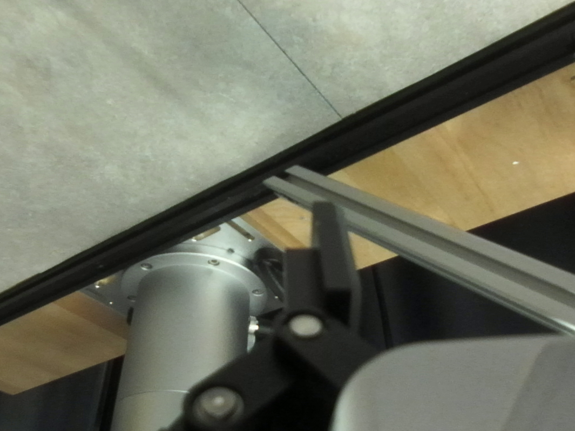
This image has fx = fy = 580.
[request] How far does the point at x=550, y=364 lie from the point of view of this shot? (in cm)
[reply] 8.1
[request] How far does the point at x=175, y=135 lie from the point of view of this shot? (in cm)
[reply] 36.4
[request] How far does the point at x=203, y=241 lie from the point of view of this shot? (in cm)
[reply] 45.6
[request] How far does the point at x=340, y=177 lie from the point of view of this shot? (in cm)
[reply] 40.0
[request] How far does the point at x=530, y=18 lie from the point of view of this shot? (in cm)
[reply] 29.9
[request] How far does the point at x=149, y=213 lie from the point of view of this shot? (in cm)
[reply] 42.5
